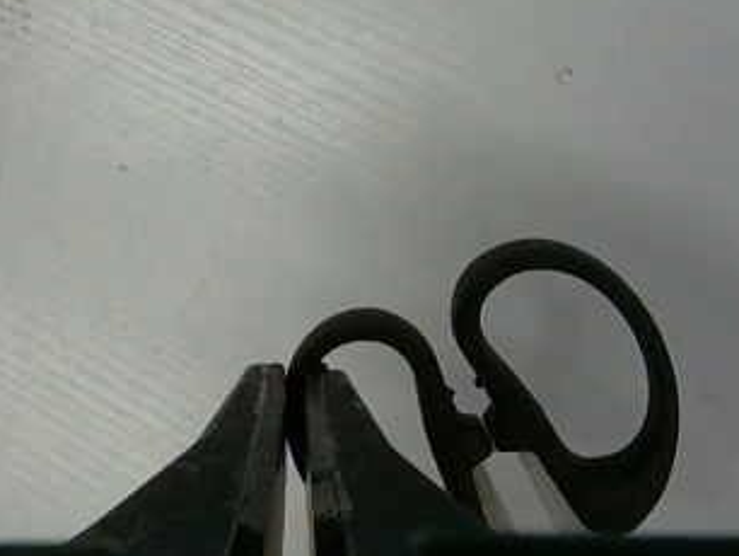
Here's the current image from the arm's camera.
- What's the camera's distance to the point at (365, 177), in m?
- Roughly 0.233 m.
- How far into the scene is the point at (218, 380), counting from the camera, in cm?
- Roughly 23.8 cm.
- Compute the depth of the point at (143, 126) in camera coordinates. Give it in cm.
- Roughly 23.2 cm.
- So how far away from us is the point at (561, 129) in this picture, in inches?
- Roughly 9.1 in.
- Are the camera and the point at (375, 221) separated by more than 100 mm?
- Yes.
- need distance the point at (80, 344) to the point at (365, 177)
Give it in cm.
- Roughly 8.3 cm.
